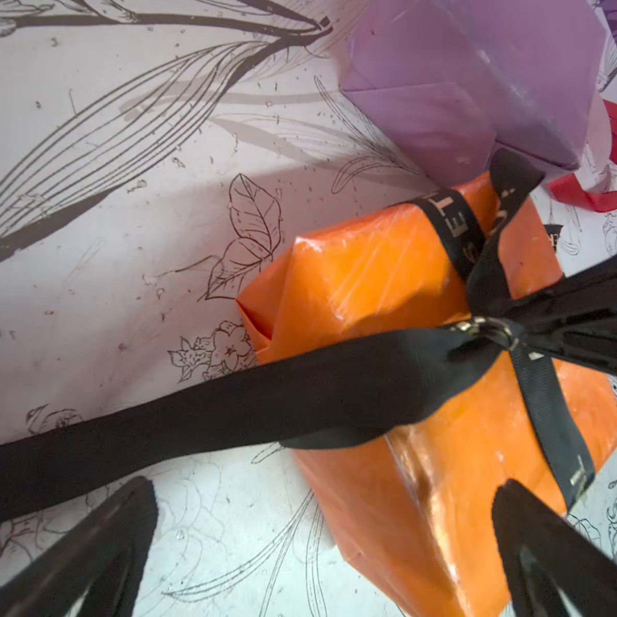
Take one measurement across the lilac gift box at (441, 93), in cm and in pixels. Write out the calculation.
Real span ≈ 15.4 cm
Opposite edges: (344, 93), (595, 93)
Span in pixels = 595 − 344 = 251 px
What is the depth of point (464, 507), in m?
0.112
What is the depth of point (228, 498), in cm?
15.7
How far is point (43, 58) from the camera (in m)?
0.152
